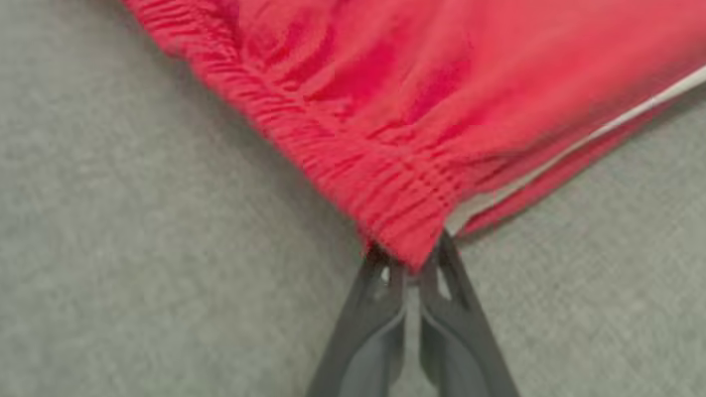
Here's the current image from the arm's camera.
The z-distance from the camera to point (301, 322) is 11.5 centimeters.
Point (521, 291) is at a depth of 12.7 centimeters.
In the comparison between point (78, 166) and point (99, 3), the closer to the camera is point (78, 166).
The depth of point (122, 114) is 14.8 centimeters.
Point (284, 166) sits 14.3 centimeters from the camera.
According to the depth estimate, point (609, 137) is 17.0 centimeters from the camera.
